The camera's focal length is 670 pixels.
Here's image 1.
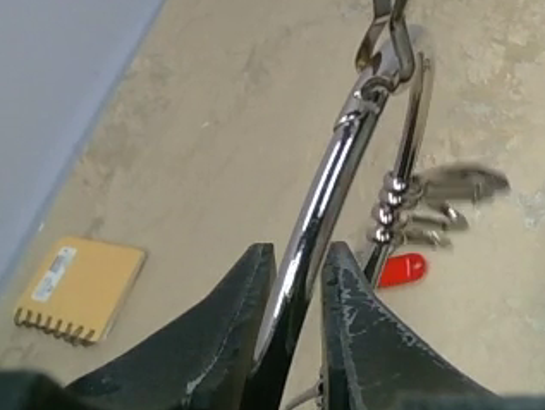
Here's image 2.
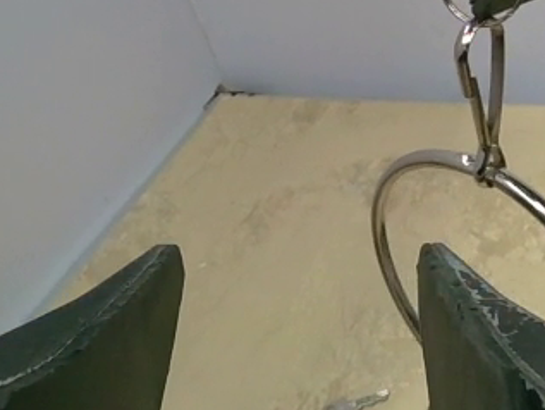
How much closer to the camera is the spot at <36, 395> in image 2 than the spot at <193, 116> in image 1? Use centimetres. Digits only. 56.7
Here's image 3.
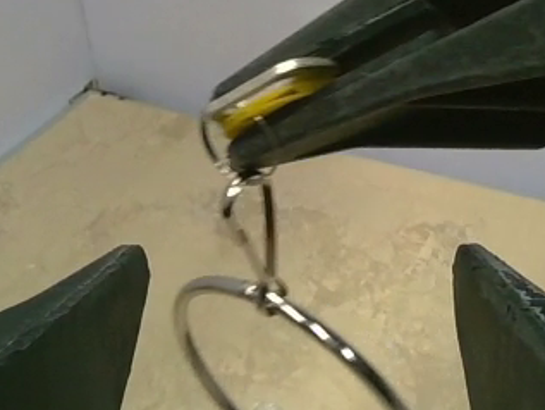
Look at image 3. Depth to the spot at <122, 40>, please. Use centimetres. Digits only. 90.4
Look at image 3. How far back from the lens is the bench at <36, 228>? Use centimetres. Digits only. 71.7
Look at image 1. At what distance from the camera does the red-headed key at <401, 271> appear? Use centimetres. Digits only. 45.3
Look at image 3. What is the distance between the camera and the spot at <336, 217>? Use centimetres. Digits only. 71.3
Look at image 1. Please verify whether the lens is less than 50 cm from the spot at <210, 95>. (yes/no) No.
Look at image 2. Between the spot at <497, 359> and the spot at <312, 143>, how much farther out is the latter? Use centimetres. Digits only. 71.0
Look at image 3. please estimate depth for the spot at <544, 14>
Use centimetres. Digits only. 9.6
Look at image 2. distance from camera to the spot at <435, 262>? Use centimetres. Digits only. 12.9
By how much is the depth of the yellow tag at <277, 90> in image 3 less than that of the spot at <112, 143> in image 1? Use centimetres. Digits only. 55.9
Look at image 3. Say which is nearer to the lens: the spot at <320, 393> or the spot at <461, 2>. spot at <461, 2>
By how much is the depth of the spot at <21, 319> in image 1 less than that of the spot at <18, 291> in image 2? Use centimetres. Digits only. 14.4
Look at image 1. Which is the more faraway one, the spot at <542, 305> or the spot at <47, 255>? spot at <47, 255>
